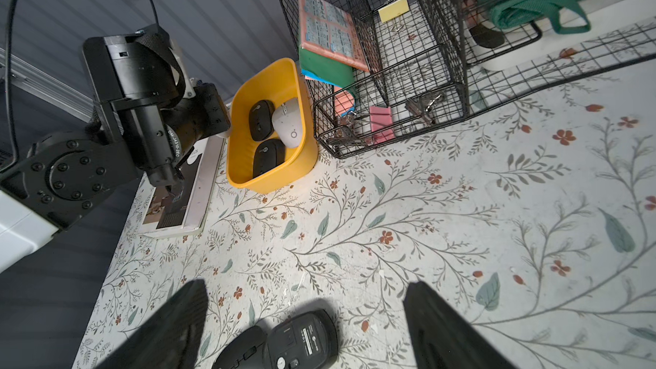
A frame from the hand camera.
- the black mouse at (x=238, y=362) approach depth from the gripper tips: 4 inches
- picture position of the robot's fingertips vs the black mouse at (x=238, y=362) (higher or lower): higher
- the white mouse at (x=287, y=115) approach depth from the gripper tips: 15 inches
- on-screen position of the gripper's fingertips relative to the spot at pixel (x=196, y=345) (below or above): above
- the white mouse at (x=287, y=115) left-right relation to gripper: left
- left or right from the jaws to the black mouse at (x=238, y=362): left
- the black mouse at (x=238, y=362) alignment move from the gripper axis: 3 inches left, then 11 inches down
